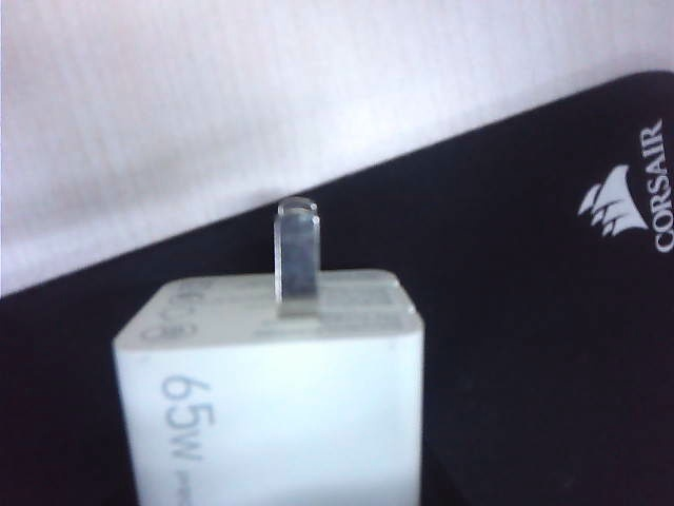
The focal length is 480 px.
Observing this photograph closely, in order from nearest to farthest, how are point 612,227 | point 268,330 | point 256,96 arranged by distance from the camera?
point 268,330, point 256,96, point 612,227

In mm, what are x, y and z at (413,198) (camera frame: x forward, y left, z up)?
(112, -16, 12)

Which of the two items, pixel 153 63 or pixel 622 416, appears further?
pixel 622 416

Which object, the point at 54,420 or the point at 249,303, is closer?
the point at 249,303

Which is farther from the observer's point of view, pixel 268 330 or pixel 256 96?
pixel 256 96

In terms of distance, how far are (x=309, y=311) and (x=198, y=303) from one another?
2.2cm

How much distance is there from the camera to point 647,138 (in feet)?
0.39

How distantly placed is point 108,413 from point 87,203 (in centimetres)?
4.8

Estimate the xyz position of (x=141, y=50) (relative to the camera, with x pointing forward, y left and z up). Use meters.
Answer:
(0.095, 0.040, 0.040)

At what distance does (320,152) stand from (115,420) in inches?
3.05

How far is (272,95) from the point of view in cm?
10.1

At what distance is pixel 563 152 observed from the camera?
116 millimetres

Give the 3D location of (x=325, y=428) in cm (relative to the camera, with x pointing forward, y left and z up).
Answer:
(7.8, 0.3, -2.9)

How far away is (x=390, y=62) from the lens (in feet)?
0.34

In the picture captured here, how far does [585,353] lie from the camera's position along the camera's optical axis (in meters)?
0.13

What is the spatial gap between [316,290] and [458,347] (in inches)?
2.09

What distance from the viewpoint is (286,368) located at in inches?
2.96

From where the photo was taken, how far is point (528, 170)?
115 mm

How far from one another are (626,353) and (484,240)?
5.7 centimetres

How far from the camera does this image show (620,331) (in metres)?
0.13

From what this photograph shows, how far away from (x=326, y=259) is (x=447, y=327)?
0.118 ft

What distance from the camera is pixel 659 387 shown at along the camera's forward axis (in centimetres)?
14.0

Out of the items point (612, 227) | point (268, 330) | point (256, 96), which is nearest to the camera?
point (268, 330)
